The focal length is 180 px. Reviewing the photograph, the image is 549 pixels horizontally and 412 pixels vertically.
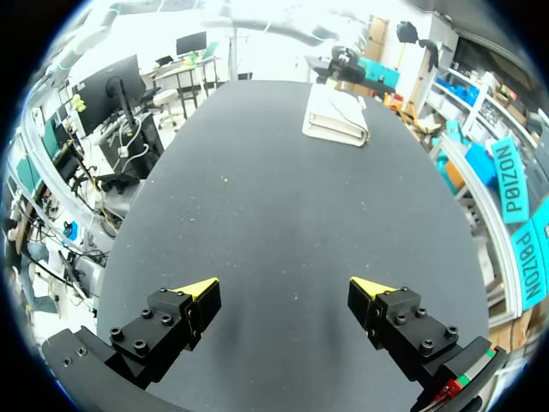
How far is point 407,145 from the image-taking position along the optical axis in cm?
41.2

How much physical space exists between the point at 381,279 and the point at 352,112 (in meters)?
0.35

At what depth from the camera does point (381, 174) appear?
311mm

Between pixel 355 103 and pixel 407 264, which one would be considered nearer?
pixel 407 264

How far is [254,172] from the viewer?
11.09 inches

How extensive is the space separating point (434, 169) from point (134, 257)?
0.68 m

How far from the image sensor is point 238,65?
1.43 meters

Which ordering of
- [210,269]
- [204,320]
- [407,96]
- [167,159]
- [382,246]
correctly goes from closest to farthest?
[204,320], [210,269], [382,246], [167,159], [407,96]

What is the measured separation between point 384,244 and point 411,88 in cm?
375.3

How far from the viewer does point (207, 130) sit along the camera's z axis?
0.35 m

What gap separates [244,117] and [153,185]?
26.5 cm

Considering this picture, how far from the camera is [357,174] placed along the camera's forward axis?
302mm

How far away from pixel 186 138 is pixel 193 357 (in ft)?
1.29

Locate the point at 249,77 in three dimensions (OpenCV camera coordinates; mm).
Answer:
(-384, -1491, 1563)

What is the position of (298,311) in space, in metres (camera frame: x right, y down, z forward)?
(0.015, 0.103, 0.173)

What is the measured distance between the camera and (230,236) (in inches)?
8.48

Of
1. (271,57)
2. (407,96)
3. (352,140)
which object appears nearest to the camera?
(352,140)

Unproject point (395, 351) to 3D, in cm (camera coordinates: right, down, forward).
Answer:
(4.4, 5.5, 4.7)

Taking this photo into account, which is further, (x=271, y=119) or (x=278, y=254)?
(x=271, y=119)

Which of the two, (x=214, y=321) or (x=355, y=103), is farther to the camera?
(x=355, y=103)

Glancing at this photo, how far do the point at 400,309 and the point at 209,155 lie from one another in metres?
0.34

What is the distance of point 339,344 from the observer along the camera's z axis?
0.15 meters

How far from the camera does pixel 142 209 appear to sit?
22.4 cm
